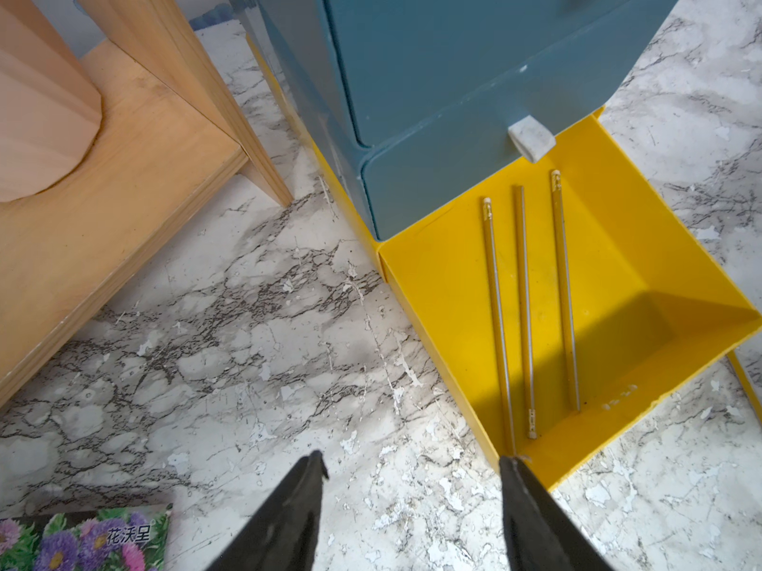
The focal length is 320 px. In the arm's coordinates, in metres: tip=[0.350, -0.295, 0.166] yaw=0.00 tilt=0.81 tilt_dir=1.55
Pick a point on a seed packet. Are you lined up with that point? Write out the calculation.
Seed packet: at (75, 538)
Where the gripper would land if lowered vertically: (404, 437)
Offset right in the picture ≈ -0.214 m
Offset up in the picture ≈ -0.055 m
Picture right, in the arm's axes = (cos(yaw), sin(yaw)) = (cos(0.00), sin(0.00)) = (1.000, 0.000)
Picture up, in the arm's axes = (-sin(yaw), cos(yaw)) = (0.000, 1.000)
Move = offset right · picture right + offset up · picture up = -0.214 · (1.000, 0.000) + (-0.055) · (0.000, 1.000) = (-0.214, -0.055) m
New position = tip + move = (0.350, -0.295) + (-0.214, -0.055) = (0.136, -0.350) m
Distance to move = √((-0.214)² + (-0.055)²) = 0.221 m
Lined up (within 0.02 m)? 0.221 ≥ 0.02, so no
